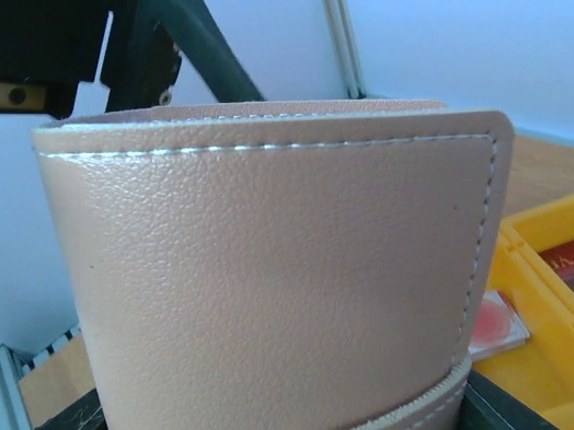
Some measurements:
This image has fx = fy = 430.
I want to know how far point (516,364) is from the camera. [inches] Number only.
14.6
Judge whether point (523,12) lies more than 30 inches away from the camera.
no
Any idea how far point (360,3) is from point (523,12) in inches? Number only.
10.6
